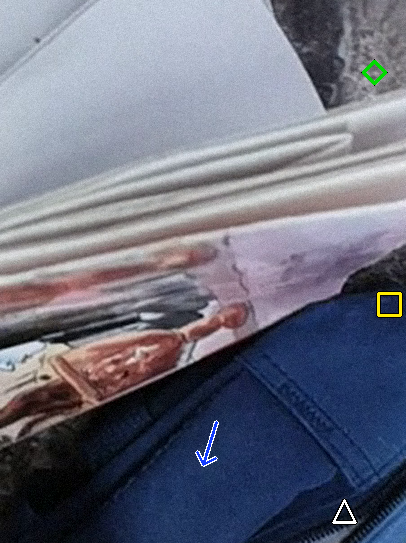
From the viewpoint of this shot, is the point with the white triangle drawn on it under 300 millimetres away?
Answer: Yep
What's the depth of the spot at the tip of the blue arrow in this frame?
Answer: Approx. 172 millimetres
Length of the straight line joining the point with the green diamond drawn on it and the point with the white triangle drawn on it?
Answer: Approx. 135 millimetres
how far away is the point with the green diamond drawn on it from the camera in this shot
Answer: Approx. 181 millimetres
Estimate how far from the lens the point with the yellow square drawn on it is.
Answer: Approx. 192 millimetres
